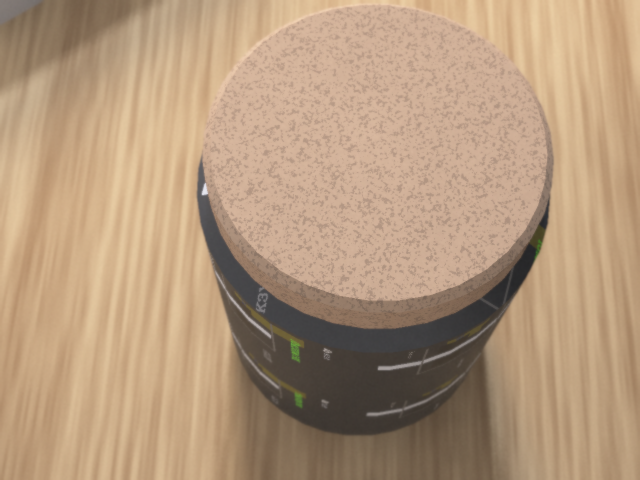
Input: Compare the depth of the jar at x=371, y=210 and the spot at x=177, y=470; which is closer to the camera? Answer in a sentence.
Output: Comparing the jar at x=371, y=210 and the spot at x=177, y=470, the smaller distance from the camera belongs to the jar at x=371, y=210.
Input: Compare the depth of the spot at x=348, y=214 and the spot at x=463, y=355; which is closer to the camera? Answer in a sentence.
Output: Comparing the spot at x=348, y=214 and the spot at x=463, y=355, the smaller distance from the camera belongs to the spot at x=348, y=214.
Input: From the camera, how far is the spot at x=318, y=109? Answer in a sentence.
Output: The camera is separated from the spot at x=318, y=109 by 208 millimetres.
Input: From where this photo was taken, how far away is the spot at x=461, y=210? Answer in a sentence.
Output: Measured from the camera, the spot at x=461, y=210 is 198 millimetres away.
Input: Find out if the spot at x=527, y=85 is farther than 400 millimetres from the camera
Answer yes or no.
Output: No
Input: Compute the depth of the spot at x=245, y=85 in camera coordinates. Tell me briefly.
Output: The spot at x=245, y=85 is at a depth of 210 millimetres.
Input: Straight-line distance, the jar at x=371, y=210 to the spot at x=527, y=85? Answer in a sentence.
Output: Going straight from the jar at x=371, y=210 to the spot at x=527, y=85 covers 49 millimetres.
